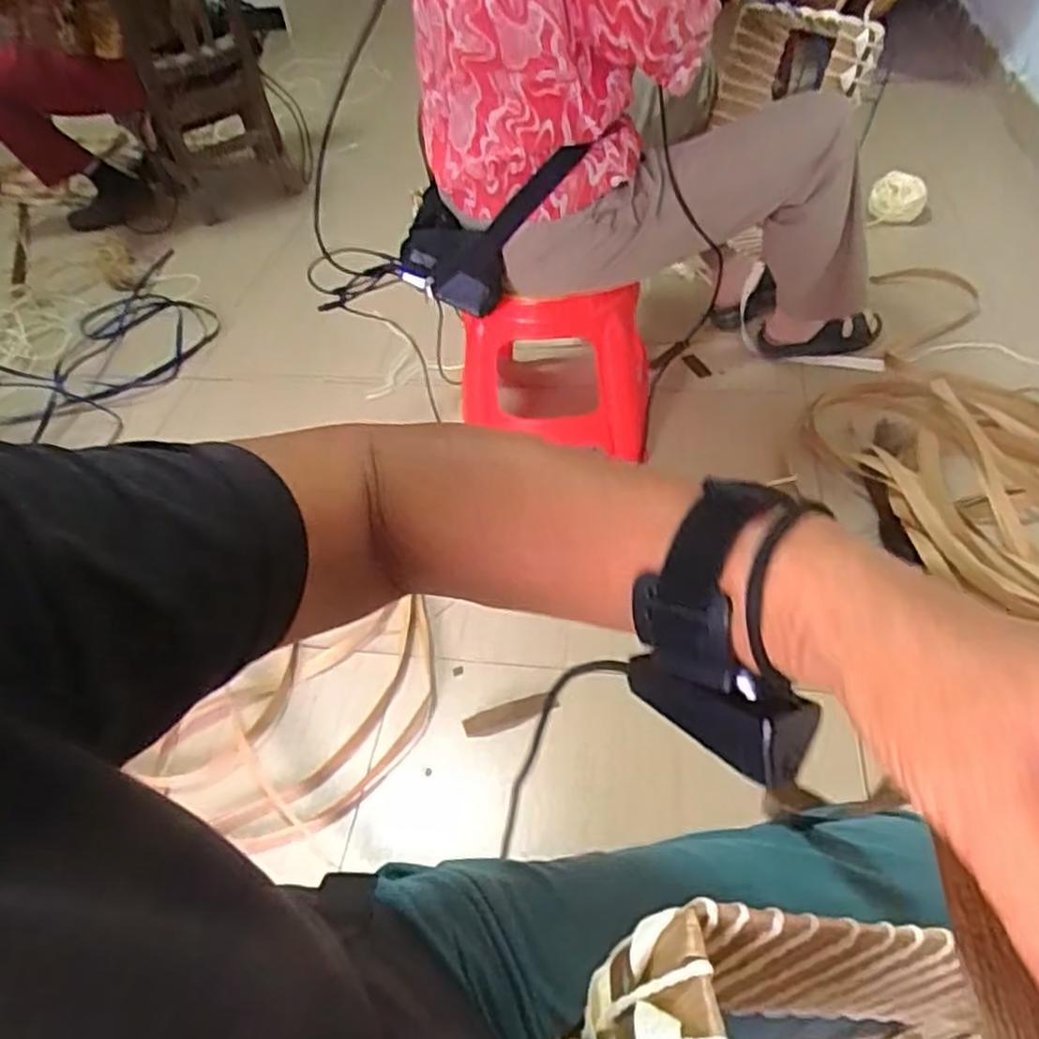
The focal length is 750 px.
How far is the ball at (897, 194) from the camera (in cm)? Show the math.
Edges: (867, 199), (928, 198)
True span ≈ 13.4 cm
Apparent span = √((928 - 867)² + (199 - 198)²) = 61 px
Depth = focal length · true span / apparent span = 750 · 13.4 / 61 = 164.8 cm
